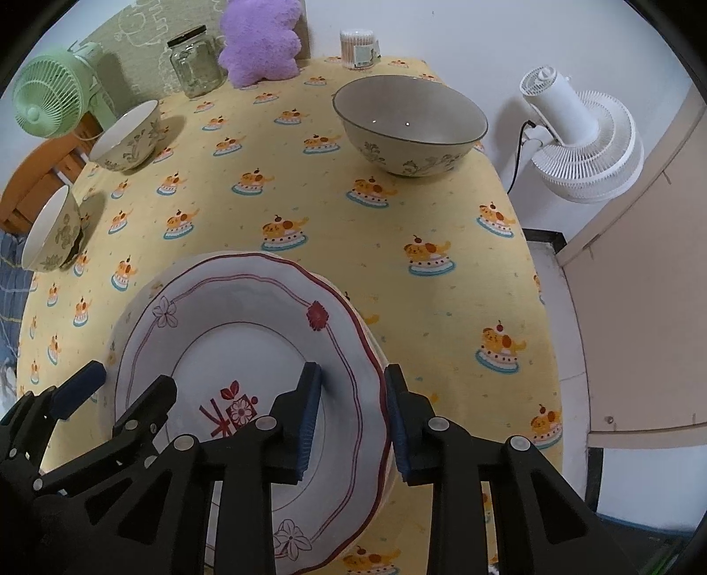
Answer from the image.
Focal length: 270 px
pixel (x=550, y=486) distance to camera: 4.6 cm
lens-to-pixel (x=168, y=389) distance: 12.1 cm
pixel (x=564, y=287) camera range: 98.3 cm
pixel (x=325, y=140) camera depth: 25.7 cm
